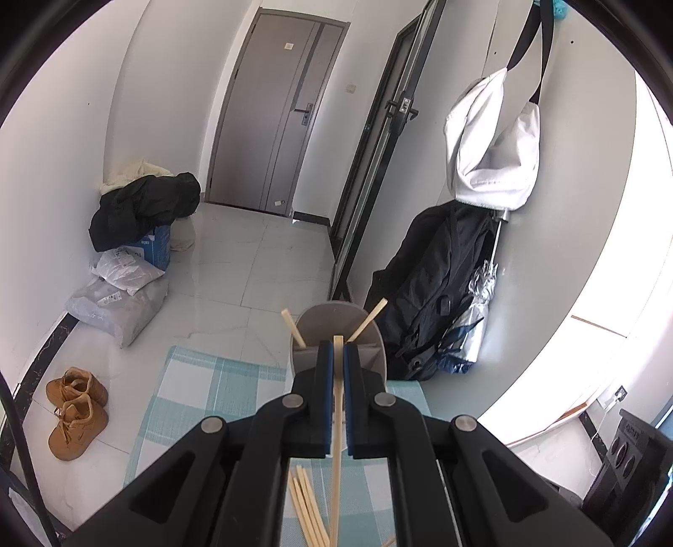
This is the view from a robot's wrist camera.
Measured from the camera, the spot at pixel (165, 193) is 0.820 meters away.
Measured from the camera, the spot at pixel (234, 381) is 0.358 meters away.
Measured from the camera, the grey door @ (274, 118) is 1.889 meters away.
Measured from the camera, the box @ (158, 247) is 1.005 meters away.
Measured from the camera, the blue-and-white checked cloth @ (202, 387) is 0.324 meters away.
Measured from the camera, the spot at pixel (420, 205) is 0.815 meters away.
